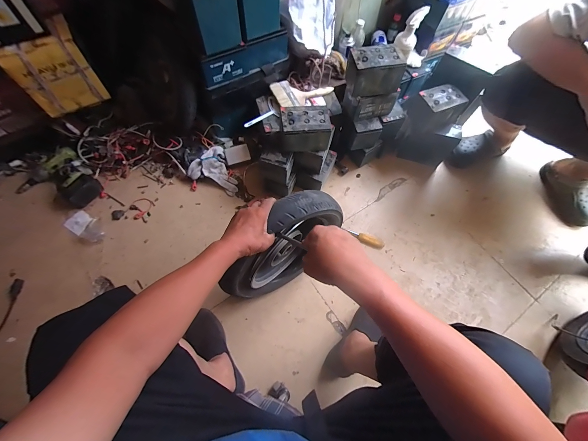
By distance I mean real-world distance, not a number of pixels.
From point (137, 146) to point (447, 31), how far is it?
1.255m

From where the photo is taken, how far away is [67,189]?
858 mm

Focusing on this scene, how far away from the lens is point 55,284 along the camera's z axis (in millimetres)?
808

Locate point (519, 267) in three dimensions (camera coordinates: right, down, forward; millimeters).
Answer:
(802, 166, 932)

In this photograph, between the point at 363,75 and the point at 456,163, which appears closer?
the point at 363,75

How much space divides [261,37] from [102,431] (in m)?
0.916

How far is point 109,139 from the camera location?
3.060 ft

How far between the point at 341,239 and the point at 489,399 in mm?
230

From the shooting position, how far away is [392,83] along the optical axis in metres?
0.800

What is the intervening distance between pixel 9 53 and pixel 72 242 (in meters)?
0.525

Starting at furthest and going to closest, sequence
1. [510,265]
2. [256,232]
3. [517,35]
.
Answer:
[510,265], [517,35], [256,232]

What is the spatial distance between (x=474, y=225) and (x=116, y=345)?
1121 mm

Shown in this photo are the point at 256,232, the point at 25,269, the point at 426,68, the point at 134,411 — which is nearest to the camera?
the point at 134,411

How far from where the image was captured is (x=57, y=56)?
66.8cm

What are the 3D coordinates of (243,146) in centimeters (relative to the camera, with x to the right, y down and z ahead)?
(-19.7, -29.0, 102.4)

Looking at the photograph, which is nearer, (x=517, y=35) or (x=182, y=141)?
(x=517, y=35)

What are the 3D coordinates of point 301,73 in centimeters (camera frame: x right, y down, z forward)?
(2.8, -54.9, 98.1)

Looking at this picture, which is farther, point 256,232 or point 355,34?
point 355,34

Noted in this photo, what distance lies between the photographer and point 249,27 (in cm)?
74.3

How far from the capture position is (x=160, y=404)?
0.371 metres

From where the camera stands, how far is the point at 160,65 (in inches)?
32.54

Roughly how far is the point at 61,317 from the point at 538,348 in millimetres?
1216

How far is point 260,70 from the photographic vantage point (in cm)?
87.6
